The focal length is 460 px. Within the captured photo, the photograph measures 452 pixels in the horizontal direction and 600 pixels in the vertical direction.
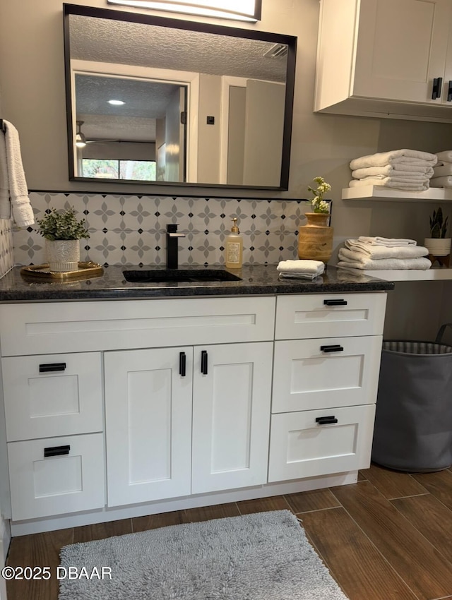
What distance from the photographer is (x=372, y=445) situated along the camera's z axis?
221 centimetres

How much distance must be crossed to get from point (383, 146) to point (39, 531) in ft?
7.69

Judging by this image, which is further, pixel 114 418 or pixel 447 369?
pixel 447 369

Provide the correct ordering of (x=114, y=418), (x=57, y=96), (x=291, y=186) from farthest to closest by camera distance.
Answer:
1. (x=291, y=186)
2. (x=57, y=96)
3. (x=114, y=418)

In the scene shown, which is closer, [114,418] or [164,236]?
[114,418]

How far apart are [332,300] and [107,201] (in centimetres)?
108

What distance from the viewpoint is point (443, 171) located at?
221cm

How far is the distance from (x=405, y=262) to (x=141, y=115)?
1.37 m

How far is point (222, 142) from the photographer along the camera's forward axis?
2146 millimetres

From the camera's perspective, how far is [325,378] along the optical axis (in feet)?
6.24

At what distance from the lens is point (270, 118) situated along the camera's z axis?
2.22 m

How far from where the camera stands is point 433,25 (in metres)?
2.02

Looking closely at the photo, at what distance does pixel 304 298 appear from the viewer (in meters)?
1.80

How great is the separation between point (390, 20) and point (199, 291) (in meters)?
1.43

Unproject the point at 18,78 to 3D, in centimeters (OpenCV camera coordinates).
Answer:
(-86, -92, 192)

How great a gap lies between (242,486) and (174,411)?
1.49 feet

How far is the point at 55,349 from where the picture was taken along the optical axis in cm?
157

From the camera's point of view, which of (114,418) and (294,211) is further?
(294,211)

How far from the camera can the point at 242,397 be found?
71.3 inches

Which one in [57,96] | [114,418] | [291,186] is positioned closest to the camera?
[114,418]

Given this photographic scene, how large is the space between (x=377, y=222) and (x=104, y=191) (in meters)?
1.41

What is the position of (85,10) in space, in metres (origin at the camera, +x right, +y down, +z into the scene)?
(-0.58, -1.20, 1.92)

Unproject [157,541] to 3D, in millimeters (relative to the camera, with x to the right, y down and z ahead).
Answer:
(-249, 873, 1680)
